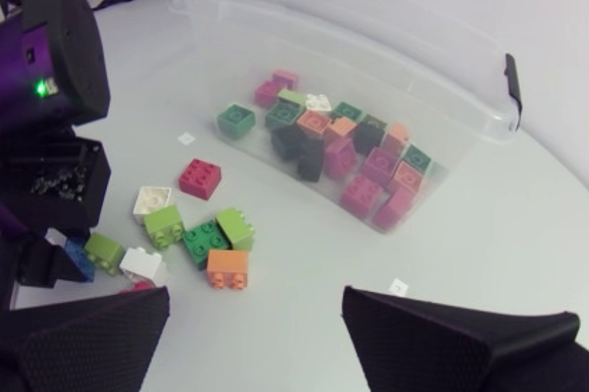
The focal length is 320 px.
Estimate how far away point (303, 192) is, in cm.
32.1
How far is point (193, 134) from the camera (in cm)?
36.6
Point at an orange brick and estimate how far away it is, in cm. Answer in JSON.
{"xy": [227, 262], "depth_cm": 24.2}
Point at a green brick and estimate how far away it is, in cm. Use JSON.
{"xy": [166, 228], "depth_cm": 25.9}
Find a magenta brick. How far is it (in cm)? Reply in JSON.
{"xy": [363, 189], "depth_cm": 26.8}
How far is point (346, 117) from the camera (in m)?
0.220
